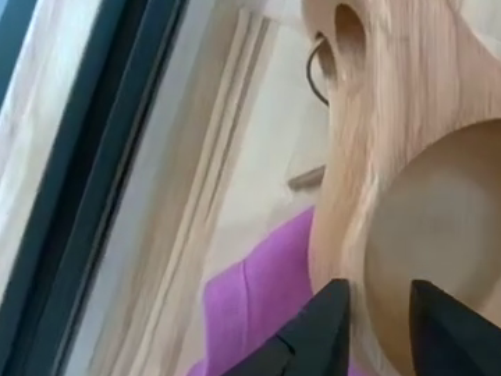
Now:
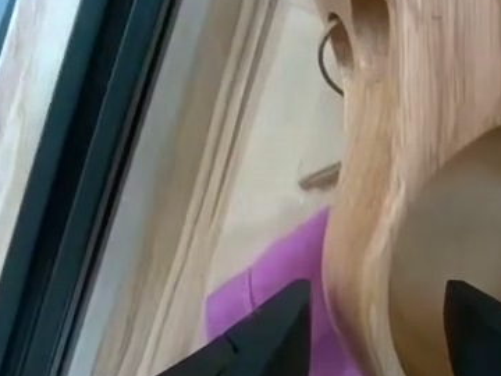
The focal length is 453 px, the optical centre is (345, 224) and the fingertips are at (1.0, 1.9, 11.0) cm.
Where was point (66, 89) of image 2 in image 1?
[80, 94]
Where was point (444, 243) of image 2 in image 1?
[418, 237]
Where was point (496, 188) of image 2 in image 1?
[458, 188]
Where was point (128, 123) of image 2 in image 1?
[135, 125]
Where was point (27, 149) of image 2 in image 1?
[39, 149]
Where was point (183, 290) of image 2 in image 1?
[179, 280]
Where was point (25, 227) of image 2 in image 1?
[38, 220]
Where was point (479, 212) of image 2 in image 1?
[449, 209]
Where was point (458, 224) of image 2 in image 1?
[430, 221]
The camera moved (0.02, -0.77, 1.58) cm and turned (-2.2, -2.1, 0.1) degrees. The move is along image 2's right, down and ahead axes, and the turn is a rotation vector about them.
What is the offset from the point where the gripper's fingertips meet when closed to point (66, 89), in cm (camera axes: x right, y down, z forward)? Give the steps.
In image 1: (80, 94)
Lens distortion: small
Corrected for the turn = (80, 94) rotated by (2.2, 2.1, -0.1) degrees = (99, 78)
Parallax in x = 99 - 66 = 33 px
Pixels from centre = 99 - 345 = -246 px
Depth = (focal length × move right - pixels from centre × move ahead) / parallax = (453 × 0.02 - (-246) × 1.58) / 33 = (9.06 - (-388.68)) / 33 = 397.74 / 33 = 12.1 cm
Right of the camera = (x - centre x) × depth / focal length = (66 - 345) × 12.1 / 453 = -7.5 cm
Down from the camera = (y - centre y) × depth / focal length = (89 - 224) × 12.1 / 453 = -3.6 cm
From the fingertips = (right, down, depth) - fingertips = (-7.5, -3.6, 12.1) - (1.0, 1.9, 11.0) = (-8.5, -5.5, 1.1) cm
Would the fingertips close on that exact spot? no
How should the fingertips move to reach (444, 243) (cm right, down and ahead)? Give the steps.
In image 1: (418, 237)
Lens distortion: small
Corrected for the turn = (418, 237) rotated by (2.2, 2.1, -0.1) degrees = (435, 219)
Parallax in y = 219 - 243 = -24 px
Pixels from centre = 219 - 224 = -5 px
Depth = (focal length × move down - pixels from centre × move ahead) / parallax = (453 × (-0.77) - (-5) × 1.58) / (-24) = (-348.81 - (-7.9)) / (-24) = -340.91 / (-24) = 14.2 cm
Right of the camera = (x - centre x) × depth / focal length = (444 - 345) × 14.2 / 453 = 3.1 cm
Down from the camera = (y - centre y) × depth / focal length = (243 - 224) × 14.2 / 453 = 0.6 cm
From the fingertips = (right, down, depth) - fingertips = (3.1, 0.6, 14.2) - (1.0, 1.9, 11.0) = (2.1, -1.3, 3.2) cm
Would the fingertips close on that exact spot? no
